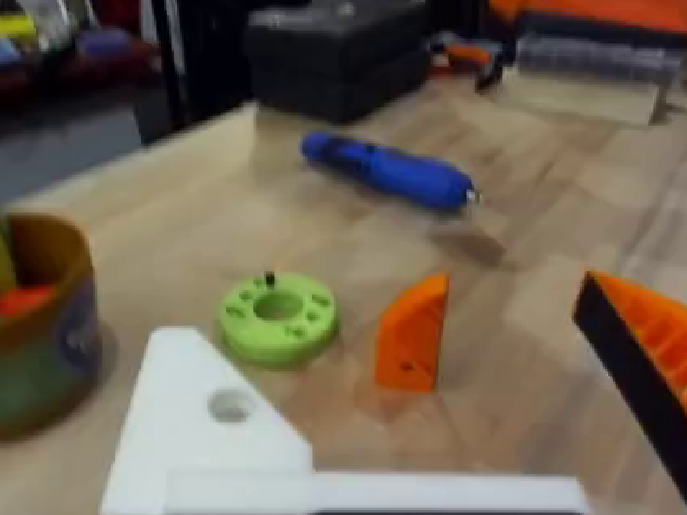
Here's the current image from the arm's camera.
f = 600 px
Camera-to-spot at pixel (x=596, y=243) range, in centimeters? Digits only. 55.7
Tell me the distance from the viewpoint to the spot at pixel (x=471, y=125). Measure in centimeters. Digits only. 79.8
From where this photo was taken, how far away is the spot at pixel (x=302, y=110), in centimeters? Digits only. 81.6
quick q: the spot at pixel (x=200, y=143) farther from cam than the spot at pixel (x=407, y=296)? yep
the depth at the spot at pixel (x=299, y=104), in centimeters? Digits only. 81.2
